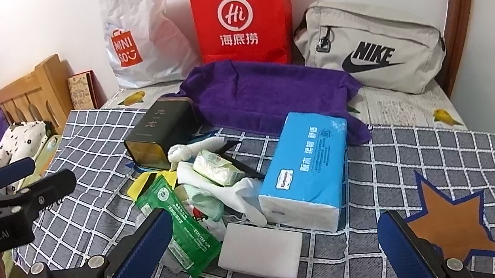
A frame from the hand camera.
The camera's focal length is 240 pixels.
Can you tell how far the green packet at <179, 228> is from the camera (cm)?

roughly 25.5 cm

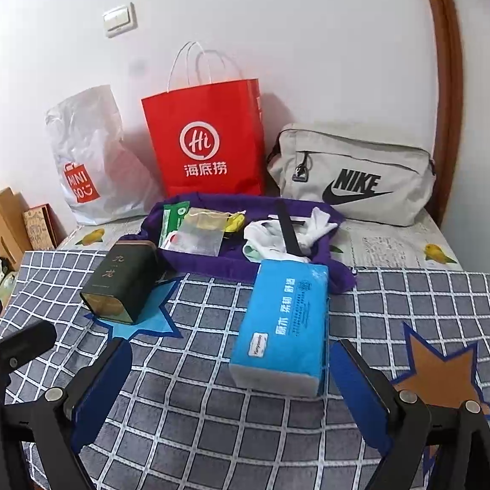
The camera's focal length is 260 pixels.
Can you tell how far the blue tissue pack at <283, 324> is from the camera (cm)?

roughly 25.4 cm

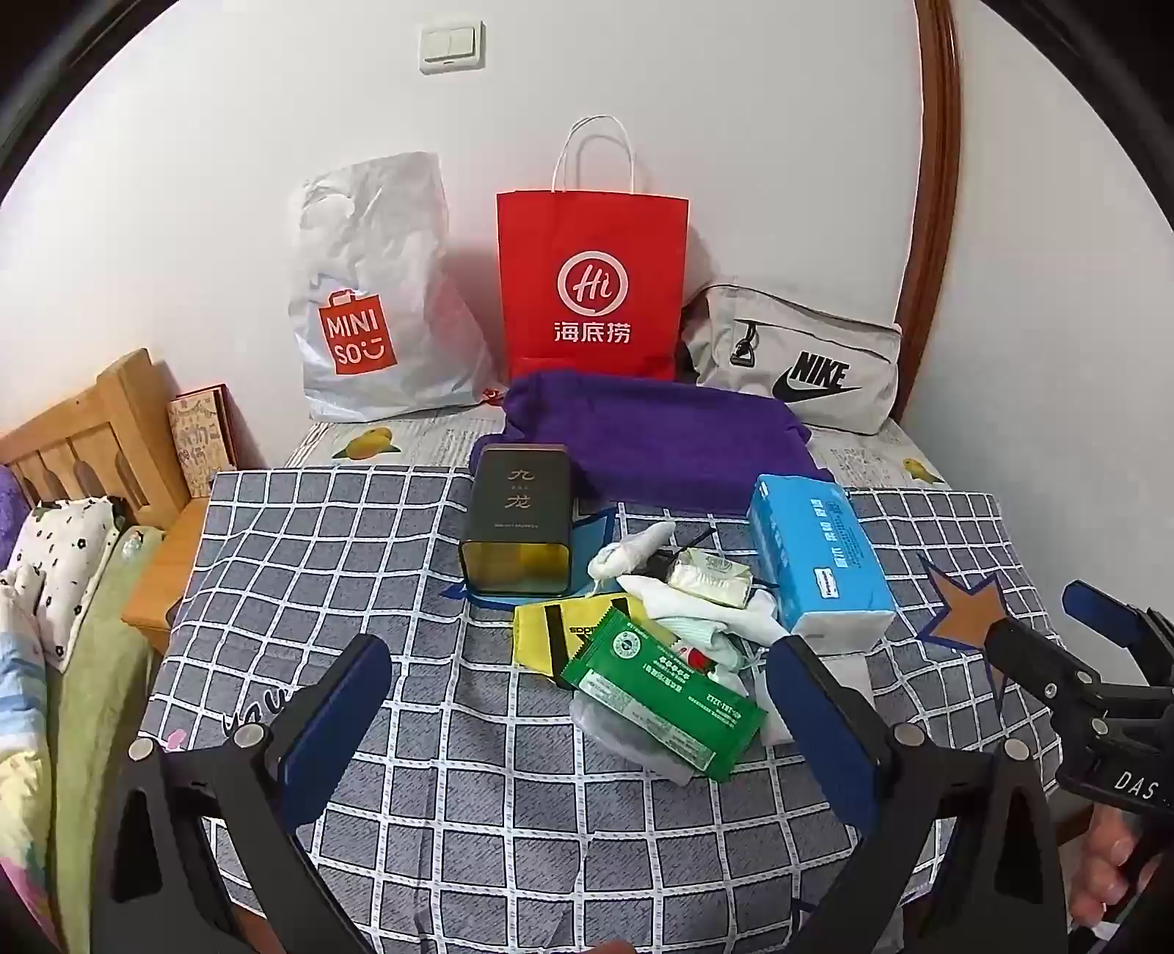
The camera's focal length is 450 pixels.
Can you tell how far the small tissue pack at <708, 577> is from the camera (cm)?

roughly 28.6 cm

